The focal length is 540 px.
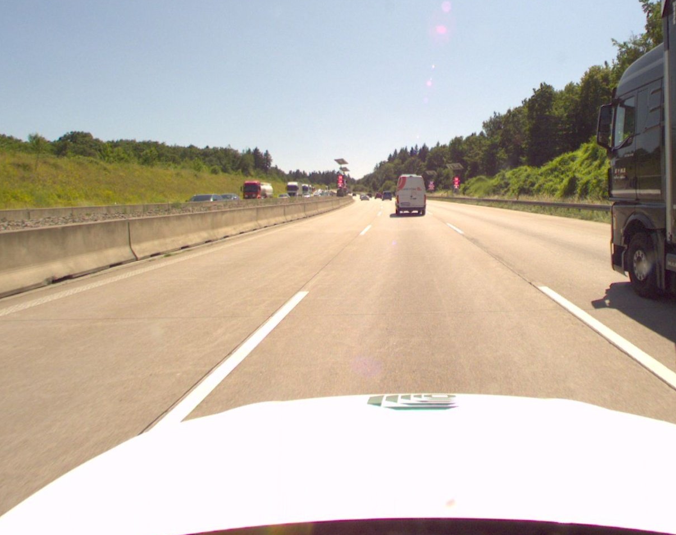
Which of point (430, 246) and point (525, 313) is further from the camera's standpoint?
point (430, 246)

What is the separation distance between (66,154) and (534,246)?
218ft

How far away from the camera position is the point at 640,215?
7.18m

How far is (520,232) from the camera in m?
19.0

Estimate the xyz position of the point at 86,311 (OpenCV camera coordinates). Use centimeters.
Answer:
(-335, 53, 808)

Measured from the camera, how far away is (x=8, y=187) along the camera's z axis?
157 feet

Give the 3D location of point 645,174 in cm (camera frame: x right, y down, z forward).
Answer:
(425, -123, 693)

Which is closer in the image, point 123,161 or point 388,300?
point 388,300

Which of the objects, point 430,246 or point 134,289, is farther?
point 430,246

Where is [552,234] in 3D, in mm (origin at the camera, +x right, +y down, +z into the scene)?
(7379, -1083, 17863)

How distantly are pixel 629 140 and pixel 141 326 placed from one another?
6.85m

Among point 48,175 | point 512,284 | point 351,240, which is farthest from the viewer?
point 48,175

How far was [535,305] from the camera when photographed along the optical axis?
23.1 ft

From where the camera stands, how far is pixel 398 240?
17.5m

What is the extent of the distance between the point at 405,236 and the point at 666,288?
41.5 feet

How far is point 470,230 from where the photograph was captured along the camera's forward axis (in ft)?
67.9

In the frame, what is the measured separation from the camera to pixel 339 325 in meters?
6.50

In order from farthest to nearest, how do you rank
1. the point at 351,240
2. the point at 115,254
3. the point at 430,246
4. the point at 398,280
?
the point at 351,240, the point at 430,246, the point at 115,254, the point at 398,280

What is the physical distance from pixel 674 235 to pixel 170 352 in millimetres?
6296

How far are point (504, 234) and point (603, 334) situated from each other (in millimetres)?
13361

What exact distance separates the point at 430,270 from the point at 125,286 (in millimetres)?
5479

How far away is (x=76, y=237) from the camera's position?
1176 centimetres

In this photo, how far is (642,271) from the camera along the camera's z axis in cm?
733
